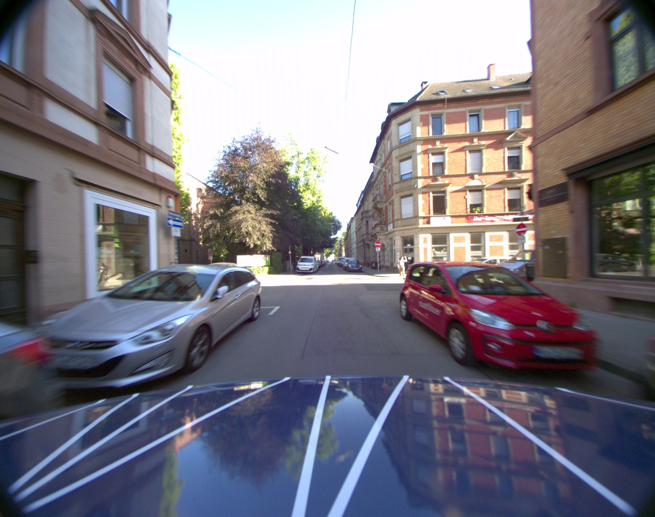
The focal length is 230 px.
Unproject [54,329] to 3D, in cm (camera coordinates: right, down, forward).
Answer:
(-338, 84, 283)

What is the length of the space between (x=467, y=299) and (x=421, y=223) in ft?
59.4

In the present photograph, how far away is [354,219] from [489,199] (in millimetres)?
40418

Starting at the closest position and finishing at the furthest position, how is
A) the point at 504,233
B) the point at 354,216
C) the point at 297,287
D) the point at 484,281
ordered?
the point at 484,281 < the point at 297,287 < the point at 504,233 < the point at 354,216

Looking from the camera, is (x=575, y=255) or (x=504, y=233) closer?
(x=575, y=255)

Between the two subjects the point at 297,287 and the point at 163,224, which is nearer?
the point at 163,224

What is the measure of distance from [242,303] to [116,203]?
462 centimetres

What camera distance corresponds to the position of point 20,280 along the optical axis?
4.43 m

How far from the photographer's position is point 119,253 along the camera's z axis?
7.19 meters

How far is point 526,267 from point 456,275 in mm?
9743

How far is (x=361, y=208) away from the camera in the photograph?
45.9 metres

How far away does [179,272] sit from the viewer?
5056 mm

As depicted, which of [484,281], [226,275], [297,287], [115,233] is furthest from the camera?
[297,287]

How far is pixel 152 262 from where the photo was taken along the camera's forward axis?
289 inches

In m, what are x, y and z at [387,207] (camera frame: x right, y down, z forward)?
(6.41, -5.88, 25.38)

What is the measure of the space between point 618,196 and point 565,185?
353 centimetres

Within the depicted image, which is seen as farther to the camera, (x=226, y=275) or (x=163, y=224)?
(x=163, y=224)

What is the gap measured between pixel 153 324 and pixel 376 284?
1274cm

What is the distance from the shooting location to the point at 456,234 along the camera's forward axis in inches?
786

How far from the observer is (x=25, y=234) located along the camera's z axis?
14.5ft

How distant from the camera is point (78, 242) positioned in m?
5.19

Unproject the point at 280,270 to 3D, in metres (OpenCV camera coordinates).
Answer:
(-5.35, 1.02, 25.54)

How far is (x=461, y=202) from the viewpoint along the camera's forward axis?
1990cm
